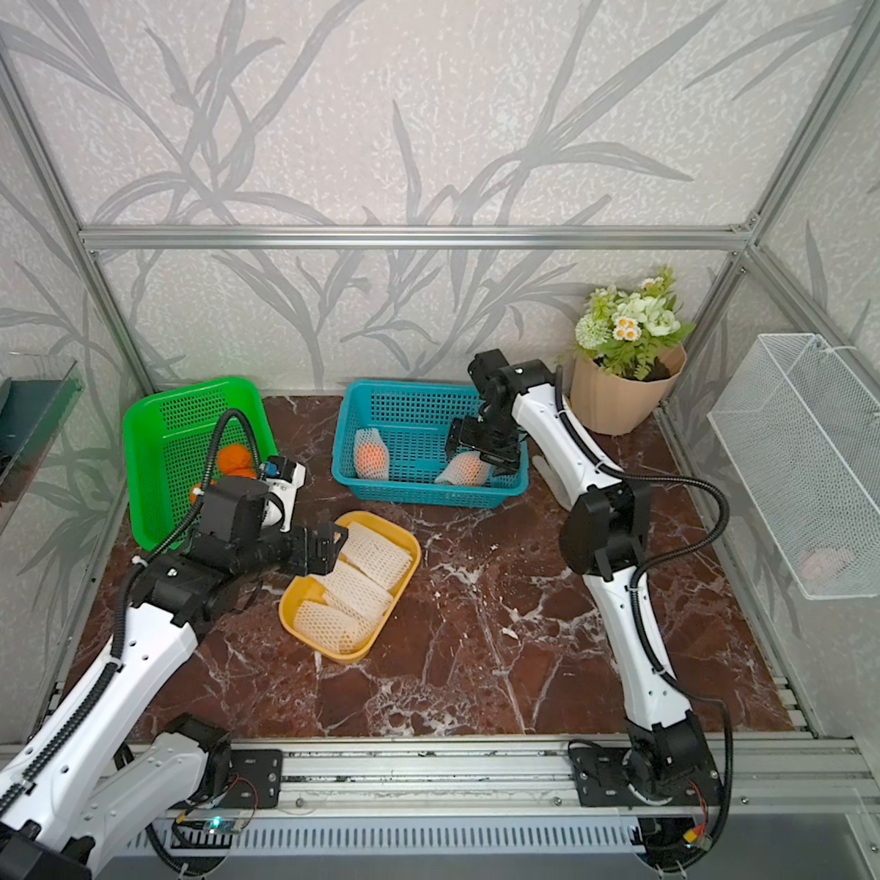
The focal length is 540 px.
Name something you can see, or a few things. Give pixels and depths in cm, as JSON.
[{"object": "netted orange large", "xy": [372, 460], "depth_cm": 102.7}, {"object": "dark green trowel", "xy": [38, 411], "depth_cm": 70.4}, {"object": "white wire mesh basket", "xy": [865, 515], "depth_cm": 61.7}, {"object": "white green artificial flowers", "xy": [633, 332], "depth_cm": 88.6}]
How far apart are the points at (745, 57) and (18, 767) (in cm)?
118.2
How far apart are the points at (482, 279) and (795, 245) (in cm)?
51.5
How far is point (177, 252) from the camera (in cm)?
100.2
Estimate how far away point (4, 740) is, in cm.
80.2
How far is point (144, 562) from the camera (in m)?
0.552
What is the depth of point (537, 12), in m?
0.734
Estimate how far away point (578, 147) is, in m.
0.869
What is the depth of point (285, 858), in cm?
69.8
